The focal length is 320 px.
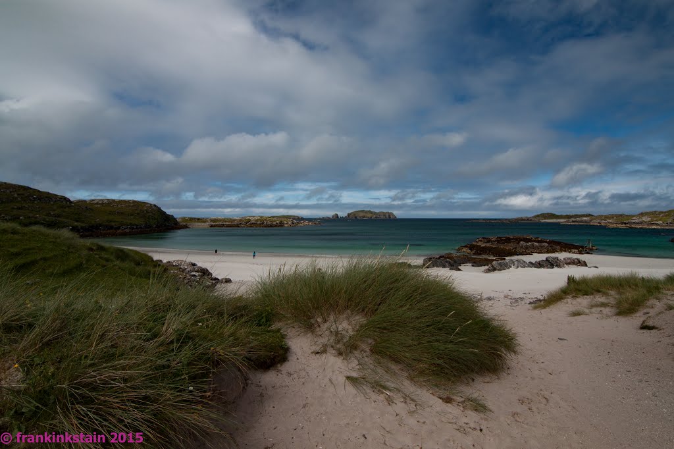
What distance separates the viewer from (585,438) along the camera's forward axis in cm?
406

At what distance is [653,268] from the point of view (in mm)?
24203

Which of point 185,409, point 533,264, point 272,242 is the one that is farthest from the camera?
point 272,242

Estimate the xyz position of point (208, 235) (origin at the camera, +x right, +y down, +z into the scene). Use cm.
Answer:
(-2696, 228, 6731)

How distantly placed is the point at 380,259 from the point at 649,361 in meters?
5.43

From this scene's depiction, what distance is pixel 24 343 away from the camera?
2.90m

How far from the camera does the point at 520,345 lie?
677 centimetres

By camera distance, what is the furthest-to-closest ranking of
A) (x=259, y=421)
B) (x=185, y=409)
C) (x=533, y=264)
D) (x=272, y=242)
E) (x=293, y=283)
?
1. (x=272, y=242)
2. (x=533, y=264)
3. (x=293, y=283)
4. (x=259, y=421)
5. (x=185, y=409)

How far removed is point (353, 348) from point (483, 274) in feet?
63.4

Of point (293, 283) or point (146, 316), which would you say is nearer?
point (146, 316)

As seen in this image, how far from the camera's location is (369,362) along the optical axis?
4.47 m

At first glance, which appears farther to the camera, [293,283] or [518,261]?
[518,261]

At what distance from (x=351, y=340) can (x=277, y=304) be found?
5.06ft

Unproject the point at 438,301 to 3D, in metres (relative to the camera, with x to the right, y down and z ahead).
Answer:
(1.71, 1.30, 5.42)

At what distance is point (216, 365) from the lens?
3689 millimetres

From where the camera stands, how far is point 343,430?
3594 mm

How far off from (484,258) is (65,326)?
32290mm

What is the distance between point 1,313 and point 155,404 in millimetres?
1990

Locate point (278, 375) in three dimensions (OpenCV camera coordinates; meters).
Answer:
(-0.77, 1.98, 4.20)

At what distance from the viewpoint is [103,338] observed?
3.19m

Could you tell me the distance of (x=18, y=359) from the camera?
2816 mm

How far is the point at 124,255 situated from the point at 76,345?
1165 centimetres

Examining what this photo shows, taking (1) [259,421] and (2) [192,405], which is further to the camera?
(1) [259,421]
